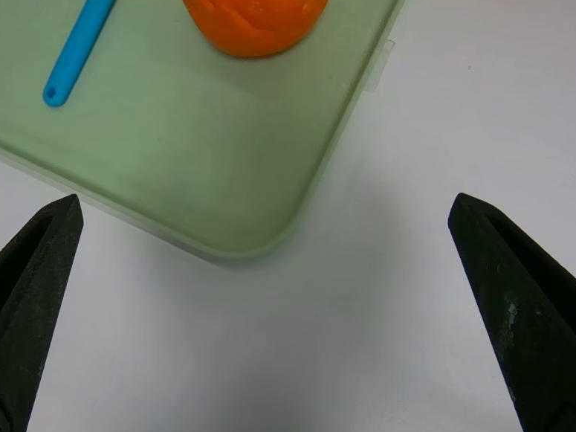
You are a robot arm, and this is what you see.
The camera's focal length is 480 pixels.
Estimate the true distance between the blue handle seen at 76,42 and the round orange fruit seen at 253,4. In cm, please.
Around 11.8 centimetres.
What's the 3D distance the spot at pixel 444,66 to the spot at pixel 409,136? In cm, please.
Around 4.1 centimetres.
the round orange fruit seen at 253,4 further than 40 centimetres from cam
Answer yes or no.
No.
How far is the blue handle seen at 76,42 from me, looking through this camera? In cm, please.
Around 25.9 centimetres.
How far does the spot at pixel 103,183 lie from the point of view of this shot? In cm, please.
Around 24.7 centimetres.
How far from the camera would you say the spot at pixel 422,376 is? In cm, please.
Around 21.7 centimetres.
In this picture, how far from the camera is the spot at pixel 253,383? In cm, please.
Around 21.9 centimetres.
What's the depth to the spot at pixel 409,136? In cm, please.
Around 24.5 centimetres.
